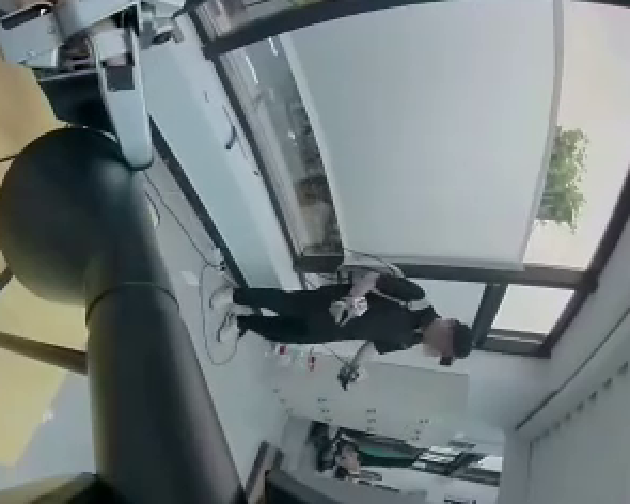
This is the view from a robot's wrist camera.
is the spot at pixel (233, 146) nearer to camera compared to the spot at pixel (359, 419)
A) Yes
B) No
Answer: A
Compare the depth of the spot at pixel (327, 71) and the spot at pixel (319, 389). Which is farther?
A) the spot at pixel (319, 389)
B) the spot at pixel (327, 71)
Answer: A
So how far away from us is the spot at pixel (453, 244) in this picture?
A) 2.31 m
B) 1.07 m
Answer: A
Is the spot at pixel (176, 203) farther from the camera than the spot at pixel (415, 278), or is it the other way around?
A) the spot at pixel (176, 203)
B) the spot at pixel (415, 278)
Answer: B
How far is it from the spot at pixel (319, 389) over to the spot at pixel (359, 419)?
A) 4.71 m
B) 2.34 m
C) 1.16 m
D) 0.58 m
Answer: D
